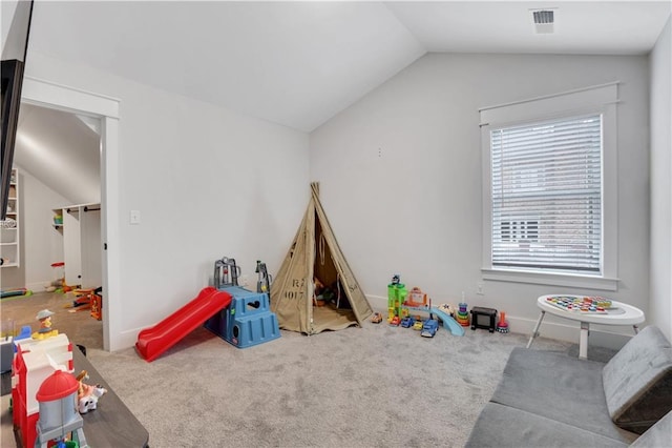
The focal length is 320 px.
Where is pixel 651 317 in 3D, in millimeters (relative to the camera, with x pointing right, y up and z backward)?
(2398, -706, -2414)

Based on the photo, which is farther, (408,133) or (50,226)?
(50,226)

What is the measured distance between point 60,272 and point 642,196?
754 cm

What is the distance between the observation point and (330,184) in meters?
4.30

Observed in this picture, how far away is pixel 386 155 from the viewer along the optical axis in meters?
3.83

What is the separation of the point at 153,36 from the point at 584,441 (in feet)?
11.4

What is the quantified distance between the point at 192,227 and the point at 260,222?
848 mm

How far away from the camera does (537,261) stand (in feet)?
9.89

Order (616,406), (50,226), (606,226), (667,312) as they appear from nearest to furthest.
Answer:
1. (616,406)
2. (667,312)
3. (606,226)
4. (50,226)

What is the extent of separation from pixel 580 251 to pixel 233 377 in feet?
10.0

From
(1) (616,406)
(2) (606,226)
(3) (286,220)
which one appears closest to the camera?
(1) (616,406)

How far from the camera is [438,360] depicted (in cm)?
249

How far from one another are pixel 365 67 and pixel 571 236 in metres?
2.63

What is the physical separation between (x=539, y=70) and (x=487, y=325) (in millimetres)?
2432

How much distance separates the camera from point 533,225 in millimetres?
3023

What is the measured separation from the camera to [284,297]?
3.49 m

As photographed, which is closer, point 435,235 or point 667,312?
point 667,312

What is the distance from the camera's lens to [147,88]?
2875 millimetres

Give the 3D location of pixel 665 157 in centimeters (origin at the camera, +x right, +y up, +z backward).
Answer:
(217, 44, -210)

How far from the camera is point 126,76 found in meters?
2.73

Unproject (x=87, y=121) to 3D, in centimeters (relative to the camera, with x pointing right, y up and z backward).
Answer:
(-210, 87, -269)

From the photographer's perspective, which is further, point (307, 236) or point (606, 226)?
point (307, 236)

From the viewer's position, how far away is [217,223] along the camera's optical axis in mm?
3434
